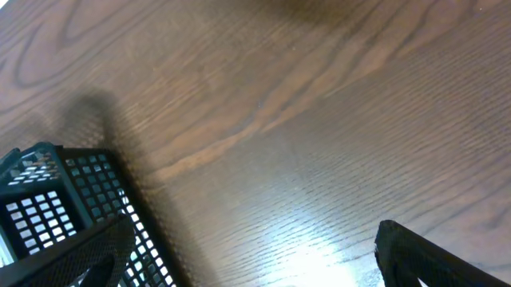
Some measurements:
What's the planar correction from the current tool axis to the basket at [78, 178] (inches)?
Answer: 7.4 in left, 3.0 in down.
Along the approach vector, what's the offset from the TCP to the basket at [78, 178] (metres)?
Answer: 0.160 m.
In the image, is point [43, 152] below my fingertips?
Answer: No.
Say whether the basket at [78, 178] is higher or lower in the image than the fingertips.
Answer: Higher.
